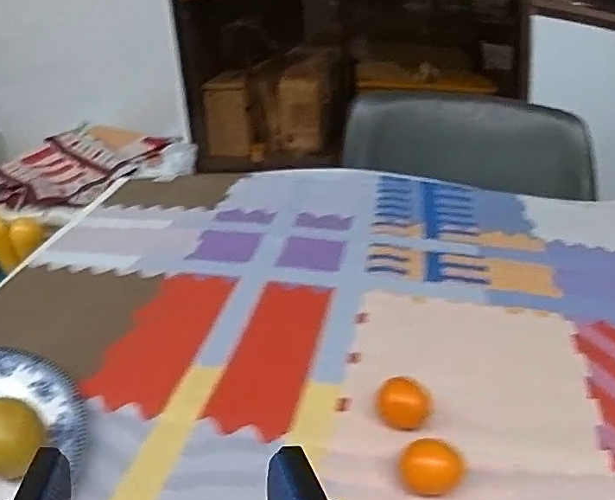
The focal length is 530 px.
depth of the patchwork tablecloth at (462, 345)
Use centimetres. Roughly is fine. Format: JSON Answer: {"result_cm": 40}
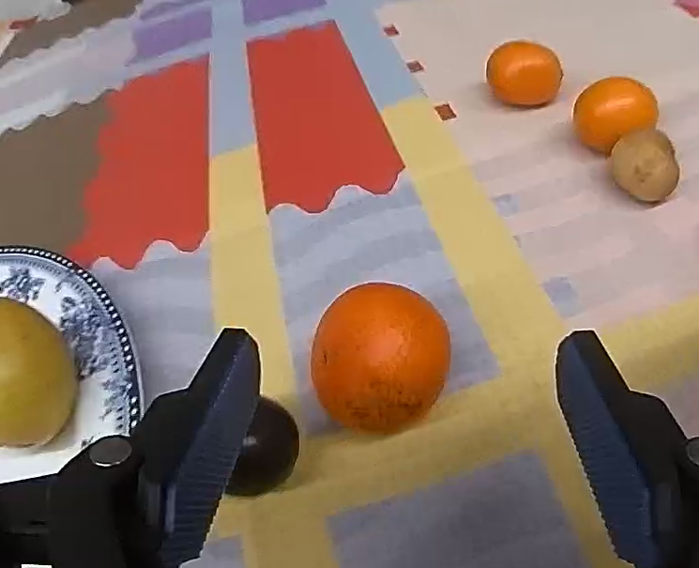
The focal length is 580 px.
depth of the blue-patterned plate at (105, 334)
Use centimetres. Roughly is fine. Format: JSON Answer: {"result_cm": 19}
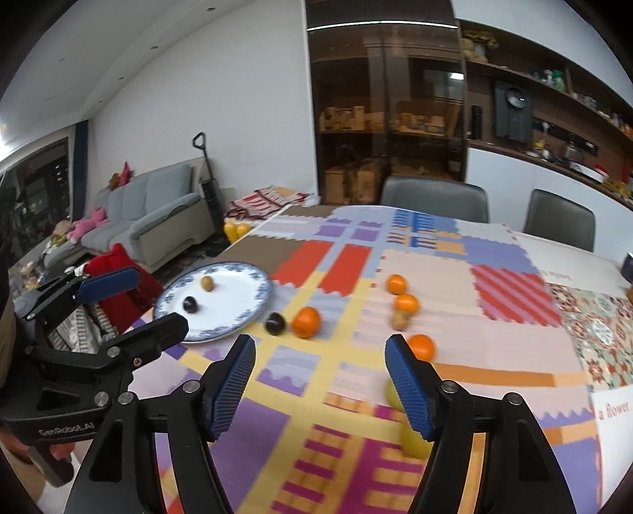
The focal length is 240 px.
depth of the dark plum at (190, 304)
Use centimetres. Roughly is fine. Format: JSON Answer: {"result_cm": 35}
